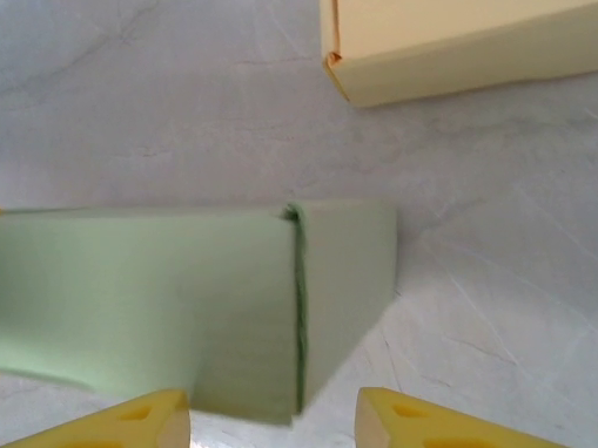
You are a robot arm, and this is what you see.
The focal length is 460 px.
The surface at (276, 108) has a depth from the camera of 208 mm.
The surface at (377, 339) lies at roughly 181 mm from the camera.
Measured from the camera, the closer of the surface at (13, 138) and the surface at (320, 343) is the surface at (320, 343).
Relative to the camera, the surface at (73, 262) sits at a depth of 101 mm.
